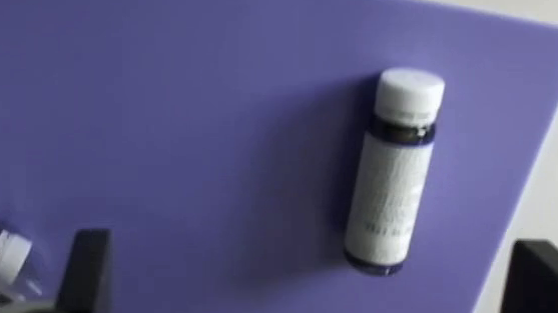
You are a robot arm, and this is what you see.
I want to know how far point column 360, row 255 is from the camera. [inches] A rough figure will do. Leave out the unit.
11
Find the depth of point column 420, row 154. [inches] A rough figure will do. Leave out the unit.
10
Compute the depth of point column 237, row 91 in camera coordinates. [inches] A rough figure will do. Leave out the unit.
11
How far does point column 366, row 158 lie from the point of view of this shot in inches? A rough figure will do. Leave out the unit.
11
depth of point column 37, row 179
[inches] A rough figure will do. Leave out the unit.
11
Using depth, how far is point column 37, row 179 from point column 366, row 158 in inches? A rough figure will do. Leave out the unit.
5
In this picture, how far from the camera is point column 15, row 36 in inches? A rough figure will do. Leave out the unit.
10
